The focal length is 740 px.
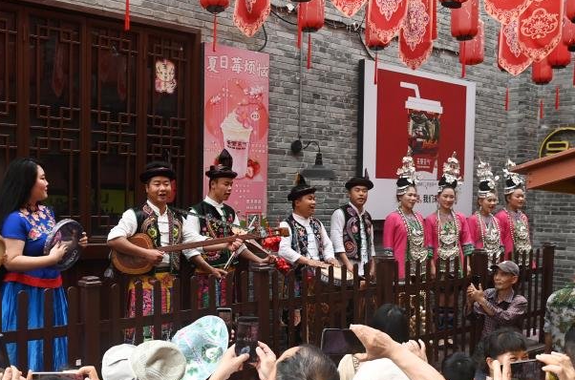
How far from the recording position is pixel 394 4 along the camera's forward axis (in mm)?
6713

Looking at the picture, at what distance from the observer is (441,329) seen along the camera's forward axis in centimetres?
611

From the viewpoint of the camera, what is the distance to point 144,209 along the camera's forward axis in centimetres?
577

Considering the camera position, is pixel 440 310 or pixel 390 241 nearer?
pixel 440 310

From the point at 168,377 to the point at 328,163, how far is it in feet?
23.1

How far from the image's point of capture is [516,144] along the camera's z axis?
1250cm

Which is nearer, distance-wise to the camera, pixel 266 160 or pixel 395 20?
pixel 395 20

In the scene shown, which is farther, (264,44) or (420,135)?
(420,135)

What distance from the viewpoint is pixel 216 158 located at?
25.3ft

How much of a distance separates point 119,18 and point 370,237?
3.37 m

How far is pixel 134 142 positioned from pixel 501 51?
4118mm

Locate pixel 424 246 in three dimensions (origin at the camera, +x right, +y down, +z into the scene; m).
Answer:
(1.62, 0.68, 8.78)

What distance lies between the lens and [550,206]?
497 inches

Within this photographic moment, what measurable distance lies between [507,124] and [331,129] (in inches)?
171

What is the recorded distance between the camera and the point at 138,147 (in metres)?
7.32

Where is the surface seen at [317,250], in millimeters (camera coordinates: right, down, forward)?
(291, 593, 7172)

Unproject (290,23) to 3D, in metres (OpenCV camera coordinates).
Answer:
(0.03, -1.97, 8.93)

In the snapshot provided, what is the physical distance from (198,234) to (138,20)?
7.99ft

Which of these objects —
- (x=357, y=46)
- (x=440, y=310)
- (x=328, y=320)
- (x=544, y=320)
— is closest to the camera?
(x=328, y=320)

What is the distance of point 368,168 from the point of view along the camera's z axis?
9791 millimetres

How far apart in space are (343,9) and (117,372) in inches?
165

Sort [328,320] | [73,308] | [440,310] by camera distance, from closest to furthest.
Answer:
[73,308] < [328,320] < [440,310]

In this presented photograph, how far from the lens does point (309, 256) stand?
7052 mm
